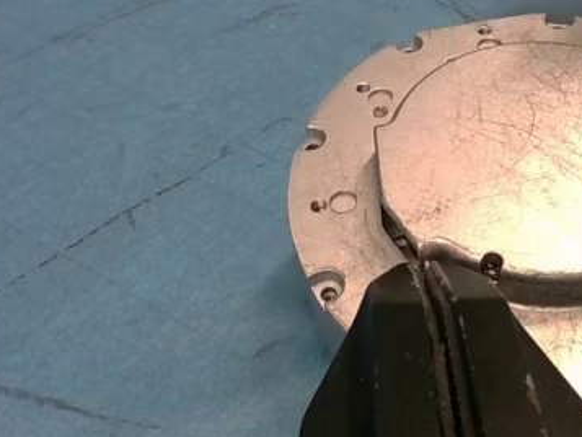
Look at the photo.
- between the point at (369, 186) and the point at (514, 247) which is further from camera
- Looks like the point at (369, 186).
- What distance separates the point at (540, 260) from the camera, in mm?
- Somewhere near 102 mm.
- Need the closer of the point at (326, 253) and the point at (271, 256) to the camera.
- The point at (326, 253).
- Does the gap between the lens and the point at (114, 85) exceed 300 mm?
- Nope
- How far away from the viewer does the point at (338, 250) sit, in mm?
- I'd estimate 117 mm.
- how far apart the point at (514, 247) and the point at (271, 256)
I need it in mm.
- About 68 mm.
